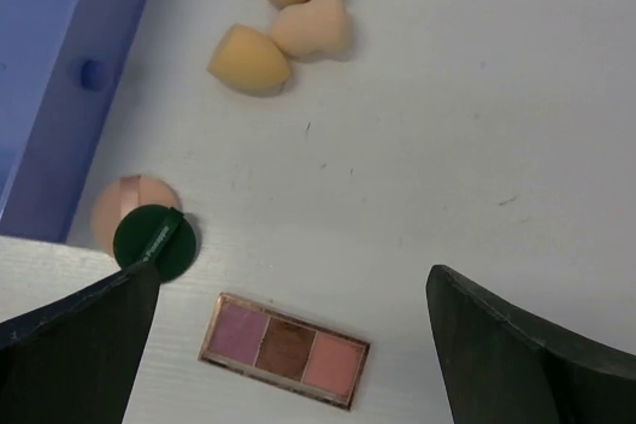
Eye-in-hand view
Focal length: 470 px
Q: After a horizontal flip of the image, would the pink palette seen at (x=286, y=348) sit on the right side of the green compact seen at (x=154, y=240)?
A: no
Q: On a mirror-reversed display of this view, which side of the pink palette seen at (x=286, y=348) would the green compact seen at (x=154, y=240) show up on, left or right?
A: right
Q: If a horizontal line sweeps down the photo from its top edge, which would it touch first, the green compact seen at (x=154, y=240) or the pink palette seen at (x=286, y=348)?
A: the green compact
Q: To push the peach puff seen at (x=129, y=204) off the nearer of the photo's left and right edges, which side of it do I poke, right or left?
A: right
